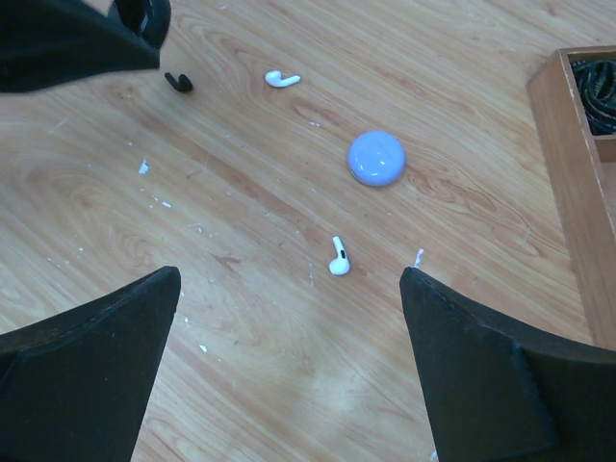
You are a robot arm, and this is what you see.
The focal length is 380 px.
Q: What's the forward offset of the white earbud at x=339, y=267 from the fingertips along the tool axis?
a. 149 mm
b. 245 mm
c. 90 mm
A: c
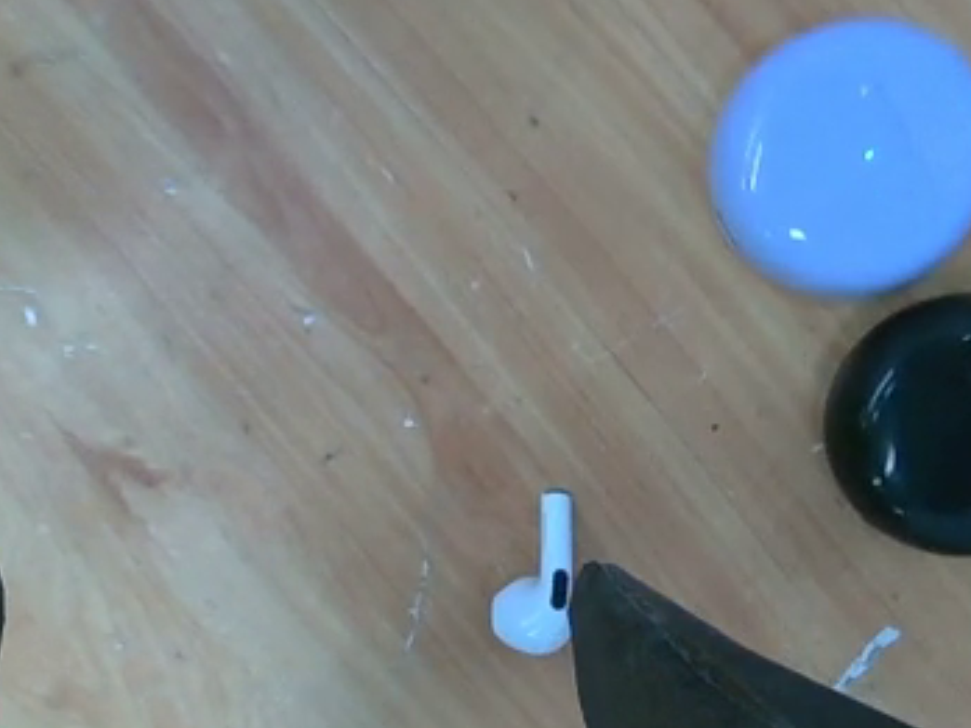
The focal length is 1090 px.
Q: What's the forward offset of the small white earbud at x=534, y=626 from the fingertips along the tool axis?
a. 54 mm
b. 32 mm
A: b
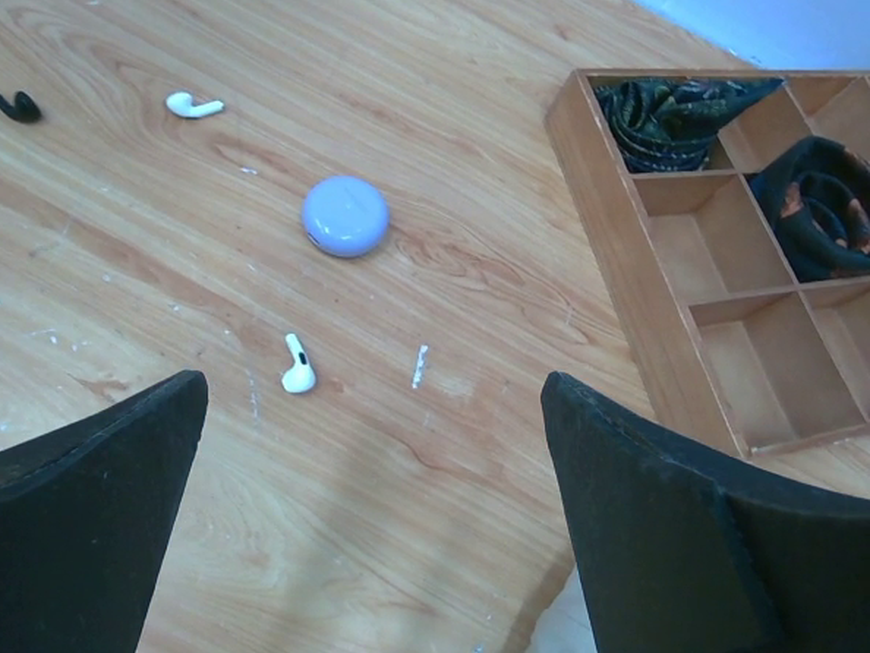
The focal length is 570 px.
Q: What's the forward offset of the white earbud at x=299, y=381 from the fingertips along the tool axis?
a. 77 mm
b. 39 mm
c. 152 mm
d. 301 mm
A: a
